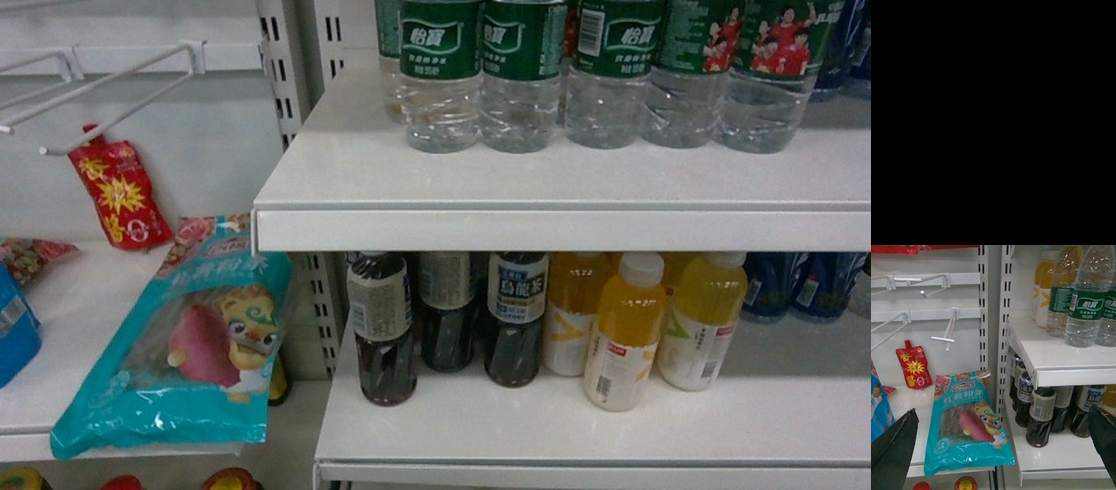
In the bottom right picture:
From where this photo was taken, how far away is the snack bag at [968, 424], in mm? Just the number.
523
Looking at this photo, what's the depth of point [1066, 439], in mm? Just the number.
616
Between point [993, 454] and point [1095, 399], what's closest to the camera?
point [993, 454]
what depth is point [965, 398] at
(Unit: mm) Just the number.
614
From the camera, how far is point [997, 291], in mm? Just the number.
663
Is point [1045, 286] located more distant from the camera compared to point [907, 438]? (Y/N)
Y.
